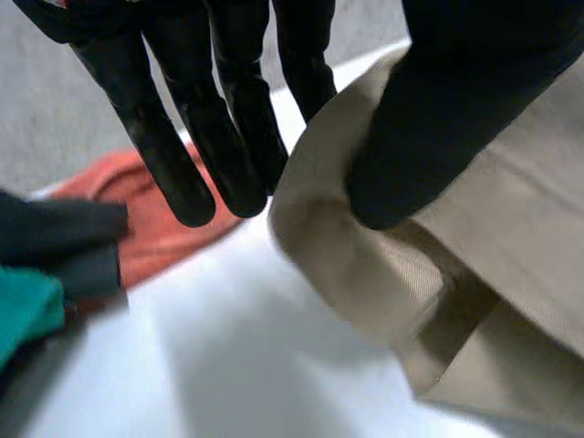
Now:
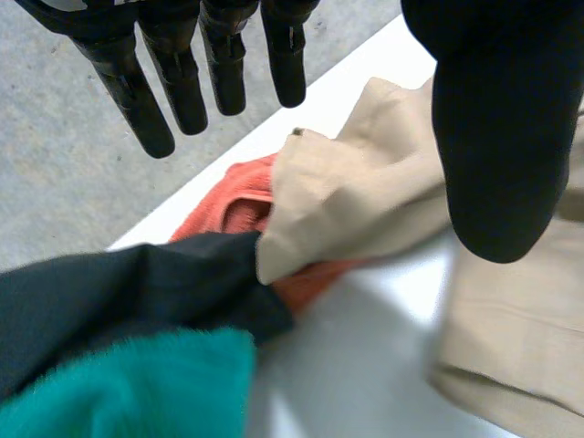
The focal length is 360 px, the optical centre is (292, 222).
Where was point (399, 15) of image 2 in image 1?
[343, 69]
